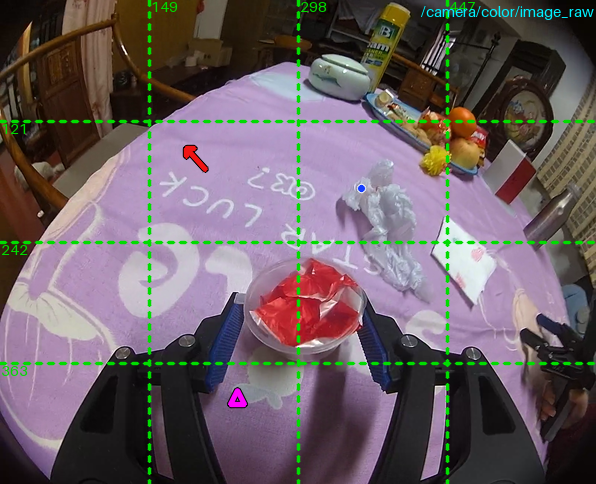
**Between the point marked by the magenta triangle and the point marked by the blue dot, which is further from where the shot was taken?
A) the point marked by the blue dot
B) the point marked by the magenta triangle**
A

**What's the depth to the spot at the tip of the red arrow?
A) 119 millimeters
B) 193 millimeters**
B

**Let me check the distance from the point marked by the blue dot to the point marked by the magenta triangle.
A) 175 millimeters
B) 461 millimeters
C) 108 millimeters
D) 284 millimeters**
A

